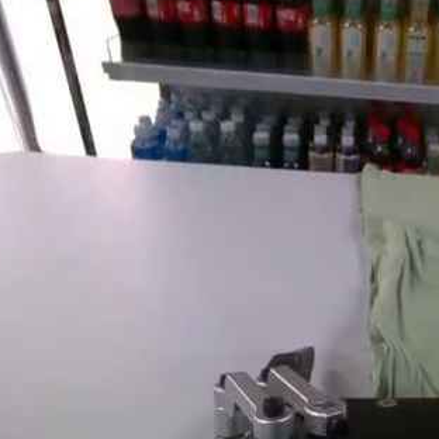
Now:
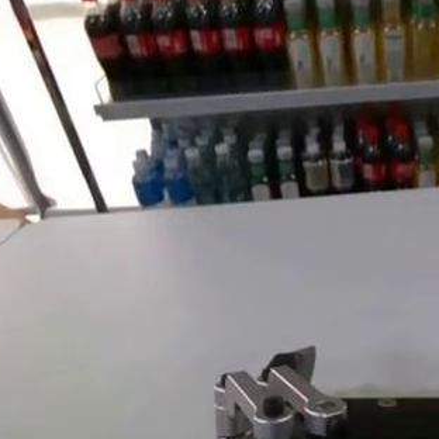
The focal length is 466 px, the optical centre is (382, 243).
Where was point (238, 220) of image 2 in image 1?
[224, 183]
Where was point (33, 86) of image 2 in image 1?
[47, 39]
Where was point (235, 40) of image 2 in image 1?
[256, 16]
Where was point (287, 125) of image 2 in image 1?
[298, 114]
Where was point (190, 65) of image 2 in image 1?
[207, 35]
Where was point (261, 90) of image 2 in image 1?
[275, 72]
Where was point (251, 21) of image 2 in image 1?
[275, 0]
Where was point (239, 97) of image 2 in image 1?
[252, 76]
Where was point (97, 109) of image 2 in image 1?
[105, 66]
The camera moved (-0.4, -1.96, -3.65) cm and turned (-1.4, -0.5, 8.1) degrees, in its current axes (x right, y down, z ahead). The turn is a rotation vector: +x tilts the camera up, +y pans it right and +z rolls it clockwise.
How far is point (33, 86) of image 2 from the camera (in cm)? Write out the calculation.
Match in image 1: (47, 39)
Lens distortion: too large to triangulate
Depth by eye ≈ 162.8 cm
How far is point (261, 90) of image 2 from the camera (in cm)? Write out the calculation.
Match in image 1: (275, 72)
Lens distortion: small
Corrected for the turn = (275, 72) rotated by (1.4, 0.5, -8.1) degrees = (254, 76)
Shift in y = 76 - 90 = -14 px
Pixels from centre = 76 - 243 = -167 px
Depth = (focal length × move down - pixels from centre × move ahead) / shift = (466 × (-1.96) - (-167) × (-3.65)) / (-14) = (-913.36 - 609.55) / (-14) = -1522.91 / (-14) = 108.8 cm
